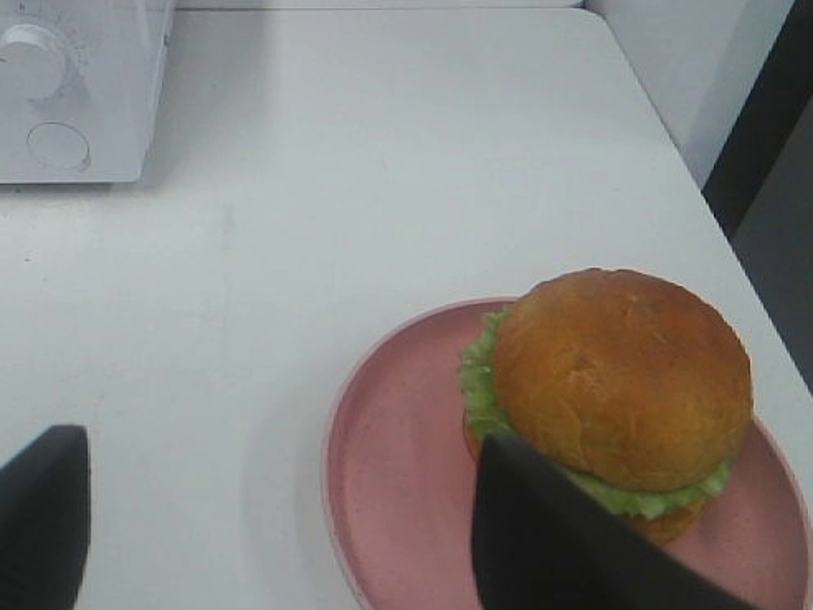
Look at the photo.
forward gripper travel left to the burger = 16.1 centimetres
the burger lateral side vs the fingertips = right
